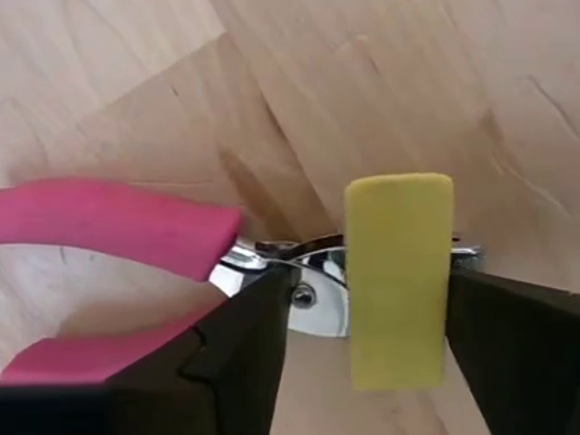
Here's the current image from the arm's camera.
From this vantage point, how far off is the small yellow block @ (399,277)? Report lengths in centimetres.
Around 9.3 cm

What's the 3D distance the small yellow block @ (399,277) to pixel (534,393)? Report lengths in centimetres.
Around 3.4 cm

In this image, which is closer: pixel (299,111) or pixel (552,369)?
Pixel (552,369)

